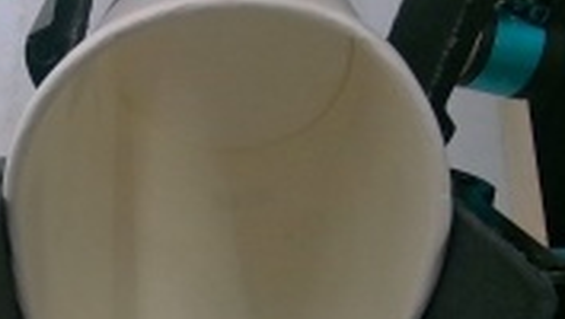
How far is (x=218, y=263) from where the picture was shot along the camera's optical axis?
0.118 metres

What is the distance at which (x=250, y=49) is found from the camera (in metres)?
0.124

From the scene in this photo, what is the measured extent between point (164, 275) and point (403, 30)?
5.7cm

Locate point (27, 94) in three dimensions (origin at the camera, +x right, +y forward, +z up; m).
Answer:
(-0.076, 0.198, 0.020)

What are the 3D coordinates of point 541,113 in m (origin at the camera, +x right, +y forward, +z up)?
(0.115, 0.346, 0.020)

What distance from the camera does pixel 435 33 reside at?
5.06 inches

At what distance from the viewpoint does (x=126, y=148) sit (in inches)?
5.08

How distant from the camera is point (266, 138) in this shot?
139 millimetres

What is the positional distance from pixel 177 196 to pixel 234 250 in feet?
0.054

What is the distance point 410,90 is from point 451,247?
0.022 metres

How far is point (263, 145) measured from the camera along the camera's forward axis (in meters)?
0.139

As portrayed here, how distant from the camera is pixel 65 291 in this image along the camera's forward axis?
94 mm

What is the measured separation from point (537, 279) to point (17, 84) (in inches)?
6.44

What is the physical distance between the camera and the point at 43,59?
0.112 m

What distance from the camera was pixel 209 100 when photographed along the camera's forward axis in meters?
0.134

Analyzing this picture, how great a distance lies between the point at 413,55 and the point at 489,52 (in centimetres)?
1.2

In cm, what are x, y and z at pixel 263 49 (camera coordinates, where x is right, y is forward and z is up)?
(-0.4, 12.4, 1.9)

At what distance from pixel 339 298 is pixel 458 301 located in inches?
0.74

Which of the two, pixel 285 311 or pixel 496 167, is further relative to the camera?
pixel 496 167
